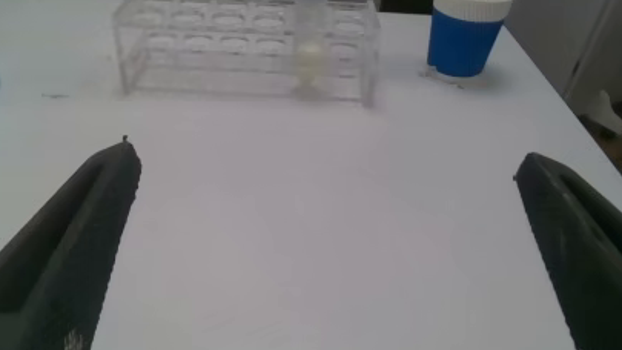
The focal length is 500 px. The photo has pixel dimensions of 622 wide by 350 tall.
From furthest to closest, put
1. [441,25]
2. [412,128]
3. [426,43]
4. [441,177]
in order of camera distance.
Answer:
[426,43], [441,25], [412,128], [441,177]

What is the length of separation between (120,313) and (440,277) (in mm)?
196

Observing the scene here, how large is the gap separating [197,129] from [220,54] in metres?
0.086

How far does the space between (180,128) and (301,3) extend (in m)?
0.155

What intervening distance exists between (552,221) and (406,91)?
16.12 inches

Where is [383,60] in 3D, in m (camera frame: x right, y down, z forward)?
(0.079, -0.126, 0.556)

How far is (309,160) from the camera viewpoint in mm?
403

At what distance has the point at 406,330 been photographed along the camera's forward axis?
0.286 meters

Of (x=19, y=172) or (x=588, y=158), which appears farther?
(x=588, y=158)

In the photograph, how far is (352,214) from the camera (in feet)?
1.175

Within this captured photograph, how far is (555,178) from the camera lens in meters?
0.110

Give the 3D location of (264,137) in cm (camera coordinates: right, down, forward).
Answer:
(-4.0, -3.2, 42.5)

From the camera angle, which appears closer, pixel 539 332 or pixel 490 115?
pixel 539 332

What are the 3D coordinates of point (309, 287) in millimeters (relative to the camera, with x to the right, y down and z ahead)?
(-1, 69, 305)

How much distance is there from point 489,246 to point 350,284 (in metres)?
0.104

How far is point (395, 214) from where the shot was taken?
1.186ft

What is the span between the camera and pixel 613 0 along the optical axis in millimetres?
1436

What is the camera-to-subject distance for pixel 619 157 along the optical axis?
64.69 inches

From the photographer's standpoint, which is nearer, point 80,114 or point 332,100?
point 80,114

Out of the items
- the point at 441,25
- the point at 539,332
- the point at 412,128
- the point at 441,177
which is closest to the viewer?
the point at 539,332

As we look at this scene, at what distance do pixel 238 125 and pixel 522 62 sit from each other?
0.346 meters

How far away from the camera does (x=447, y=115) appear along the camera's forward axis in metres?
0.472

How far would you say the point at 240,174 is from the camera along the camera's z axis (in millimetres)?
383
